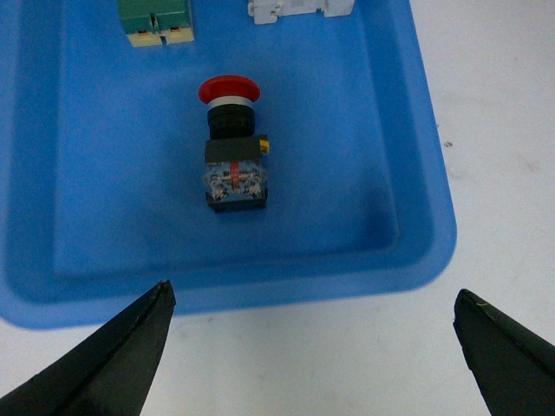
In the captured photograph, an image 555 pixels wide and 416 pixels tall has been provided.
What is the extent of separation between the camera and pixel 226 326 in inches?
8.15

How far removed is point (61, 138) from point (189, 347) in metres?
0.160

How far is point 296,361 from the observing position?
0.671 feet

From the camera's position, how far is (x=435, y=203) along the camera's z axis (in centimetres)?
20.2

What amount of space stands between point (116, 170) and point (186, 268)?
0.260ft

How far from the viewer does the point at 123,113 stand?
9.14 inches

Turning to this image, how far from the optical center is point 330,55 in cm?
25.1

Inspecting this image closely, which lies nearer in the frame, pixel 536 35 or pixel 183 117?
pixel 183 117

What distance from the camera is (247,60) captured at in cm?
24.6

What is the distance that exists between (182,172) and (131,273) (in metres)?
0.070

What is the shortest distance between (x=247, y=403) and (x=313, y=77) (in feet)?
0.708

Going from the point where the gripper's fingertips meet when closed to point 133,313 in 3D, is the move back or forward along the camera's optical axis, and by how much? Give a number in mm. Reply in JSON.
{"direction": "back", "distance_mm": 19}

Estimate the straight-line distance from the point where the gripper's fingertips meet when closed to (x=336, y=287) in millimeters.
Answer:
89

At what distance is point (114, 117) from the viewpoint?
0.758 feet

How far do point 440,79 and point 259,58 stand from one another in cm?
13.4

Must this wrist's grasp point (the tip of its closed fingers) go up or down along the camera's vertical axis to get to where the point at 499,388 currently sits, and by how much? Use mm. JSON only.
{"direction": "down", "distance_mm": 21}

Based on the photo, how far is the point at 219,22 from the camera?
0.251 m

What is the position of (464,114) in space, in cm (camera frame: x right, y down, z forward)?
(13.5, -7.1, 24.7)

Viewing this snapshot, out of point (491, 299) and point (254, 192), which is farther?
point (491, 299)

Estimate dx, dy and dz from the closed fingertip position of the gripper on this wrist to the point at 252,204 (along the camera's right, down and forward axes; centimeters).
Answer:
(-2.3, -2.6, 10.2)

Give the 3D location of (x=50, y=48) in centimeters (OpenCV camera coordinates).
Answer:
(-15.4, -11.2, 23.3)

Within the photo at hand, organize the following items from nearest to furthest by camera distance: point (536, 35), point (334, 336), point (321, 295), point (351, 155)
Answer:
point (321, 295) → point (334, 336) → point (351, 155) → point (536, 35)

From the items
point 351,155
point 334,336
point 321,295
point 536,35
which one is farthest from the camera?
point 536,35

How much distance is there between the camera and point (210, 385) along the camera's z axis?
0.199m

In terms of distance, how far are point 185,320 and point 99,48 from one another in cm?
19.7

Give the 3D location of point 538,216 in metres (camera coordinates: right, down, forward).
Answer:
(0.178, 0.002, 0.233)
